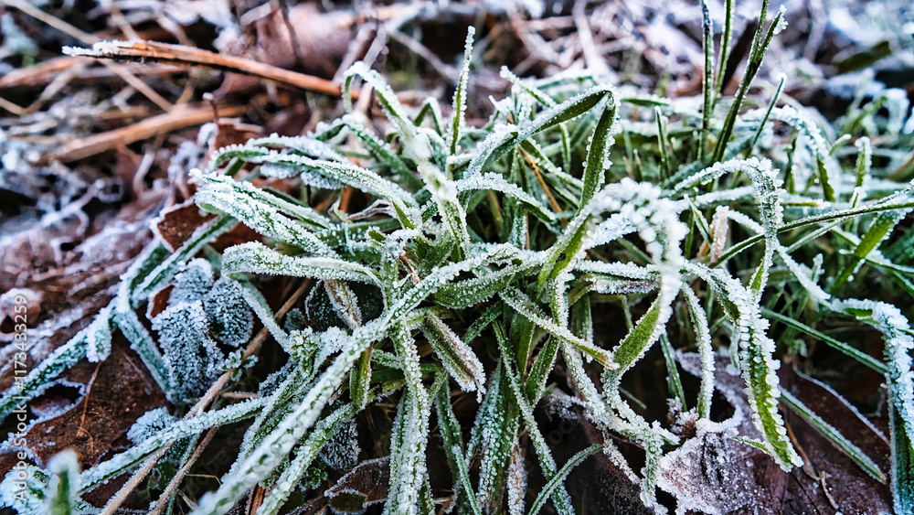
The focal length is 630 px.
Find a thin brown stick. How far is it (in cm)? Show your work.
Position in the image: (205, 59)
Edge pixels: (68, 48), (339, 87)
Size in pixels = √((339 − 68)² + (87 − 48)²) = 274 px
Actual size ≈ 10.3 cm
Depth = focal length × actual size ÷ size in pixels = 630 × 10.3 ÷ 274 = 23.7 cm
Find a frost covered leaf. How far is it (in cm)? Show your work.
Position in the image: (292, 265)
Edge pixels: (222, 256), (376, 276)
Size in pixels = √((376 − 222)² + (276 − 256)²) = 155 px
Actual size ≈ 4.3 cm
Depth = focal length × actual size ÷ size in pixels = 630 × 4.3 ÷ 155 = 17.5 cm
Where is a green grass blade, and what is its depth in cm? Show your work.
Position in the image: (833, 435)
Edge pixels: (781, 391), (885, 479)
Size in pixels = √((885 − 781)² + (479 − 391)²) = 136 px
Actual size ≈ 4.1 cm
Depth = focal length × actual size ÷ size in pixels = 630 × 4.1 ÷ 136 = 19.0 cm
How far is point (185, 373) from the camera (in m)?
0.19
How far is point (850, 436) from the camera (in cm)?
19.7
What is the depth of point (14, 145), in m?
0.29
